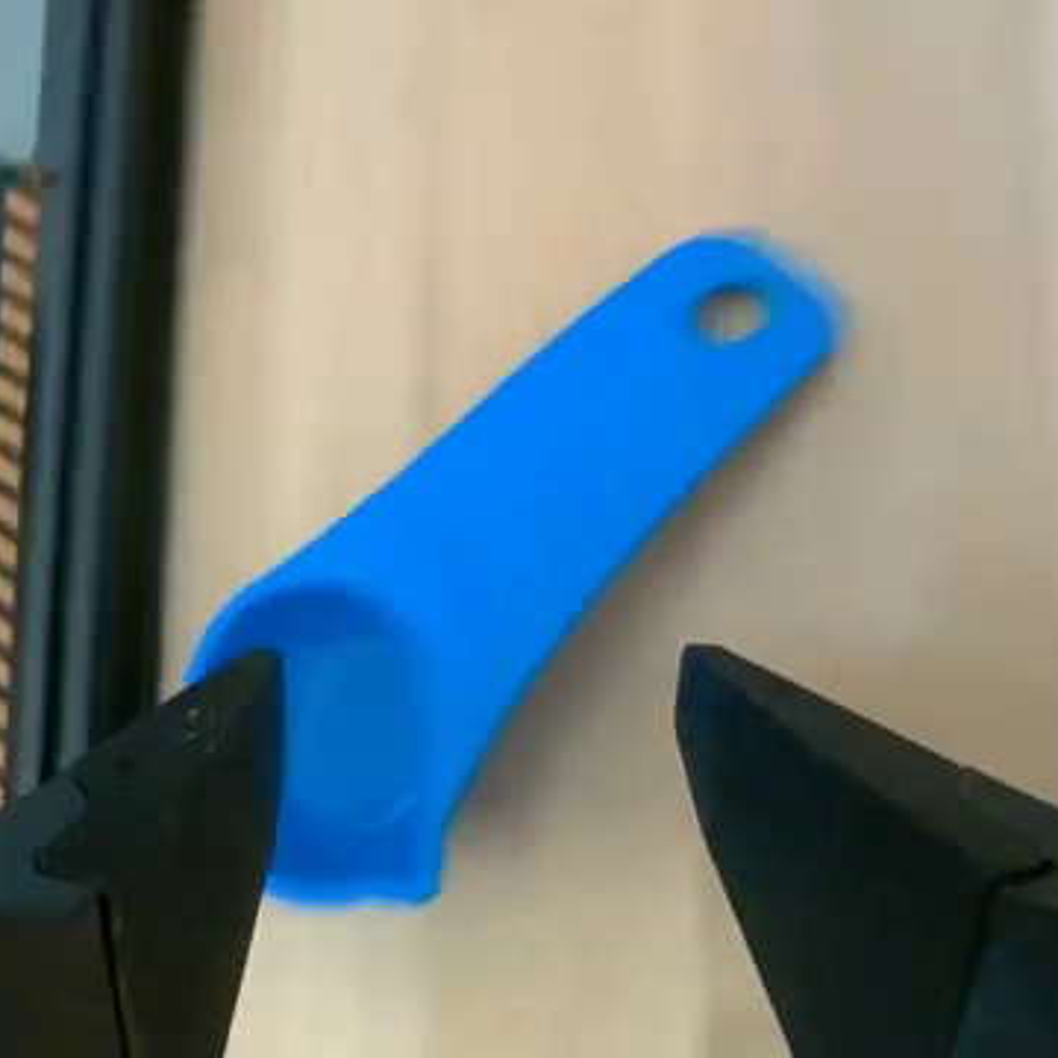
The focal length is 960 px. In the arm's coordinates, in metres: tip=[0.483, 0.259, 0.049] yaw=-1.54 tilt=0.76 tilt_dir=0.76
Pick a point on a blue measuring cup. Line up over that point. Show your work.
Blue measuring cup: at (542, 504)
Where the gripper would land: (625, 708)
Gap right in the picture ≈ -0.002 m
Gap up in the picture ≈ 0.028 m
Picture right, in the arm's axes = (cos(yaw), sin(yaw)) = (cos(-1.54), sin(-1.54)) = (0.031, -1.000)
Picture up, in the arm's axes = (-sin(yaw), cos(yaw)) = (1.000, 0.031)
Move = gap right × picture right + gap up × picture up = -0.002 × (0.031, -1.000) + 0.028 × (1.000, 0.031) = (0.028, 0.003) m
Target = tip + move = (0.483, 0.259) + (0.028, 0.003) = (0.511, 0.262) m
Distance to move = √(0.028² + 0.003²) = 0.028 m
Lined up already (within 0.02 m)? 0.028 ≥ 0.02, so no
